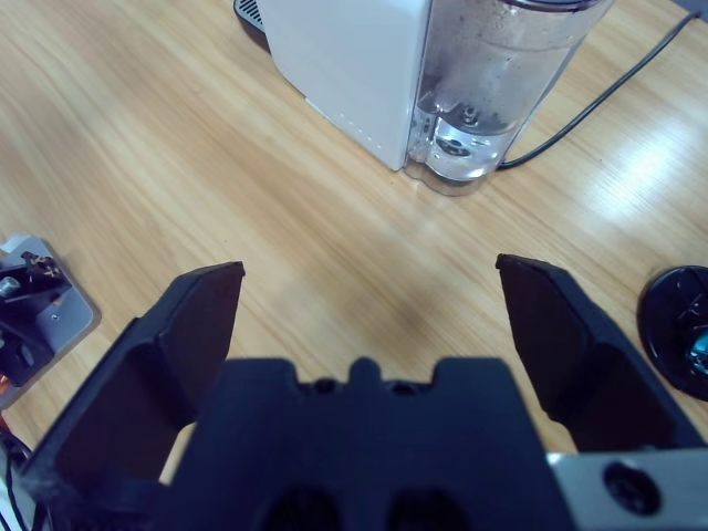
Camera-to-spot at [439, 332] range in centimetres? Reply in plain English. Somewhere near 26.5 cm.
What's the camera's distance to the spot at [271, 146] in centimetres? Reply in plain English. Estimated at 31.7 cm.
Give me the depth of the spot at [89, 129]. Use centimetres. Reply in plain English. Looks like 32.5 cm.
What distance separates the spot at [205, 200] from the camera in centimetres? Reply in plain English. It's 30.1 cm away.
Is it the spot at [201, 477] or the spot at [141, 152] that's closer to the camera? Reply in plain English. The spot at [201, 477] is nearer.
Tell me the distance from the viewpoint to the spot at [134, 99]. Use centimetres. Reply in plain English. Somewhere near 33.6 cm.
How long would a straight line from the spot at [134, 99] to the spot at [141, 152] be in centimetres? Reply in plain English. 7.0 cm or so.
